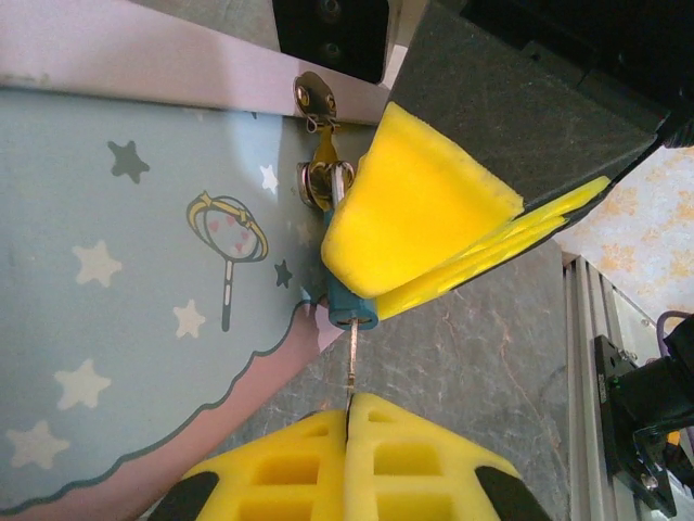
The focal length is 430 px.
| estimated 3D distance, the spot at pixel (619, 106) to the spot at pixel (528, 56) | 2.2 cm. |
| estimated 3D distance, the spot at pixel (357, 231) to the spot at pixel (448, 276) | 2.6 cm. |
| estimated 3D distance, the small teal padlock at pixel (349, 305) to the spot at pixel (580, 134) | 6.1 cm. |
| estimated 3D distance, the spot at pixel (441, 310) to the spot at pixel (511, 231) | 27.9 cm. |
